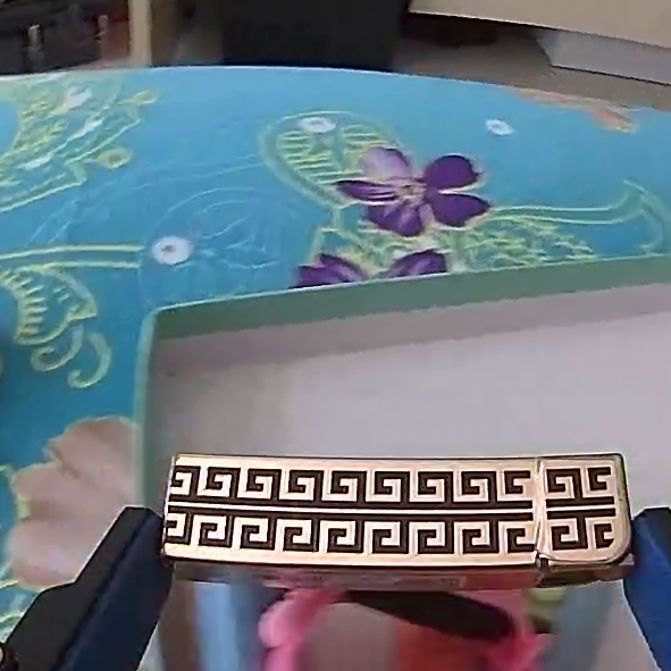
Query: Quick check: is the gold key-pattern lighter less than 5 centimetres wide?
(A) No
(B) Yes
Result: B
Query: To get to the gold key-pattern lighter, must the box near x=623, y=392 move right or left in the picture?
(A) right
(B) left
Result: B
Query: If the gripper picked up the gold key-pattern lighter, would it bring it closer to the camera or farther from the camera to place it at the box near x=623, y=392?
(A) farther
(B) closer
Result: A
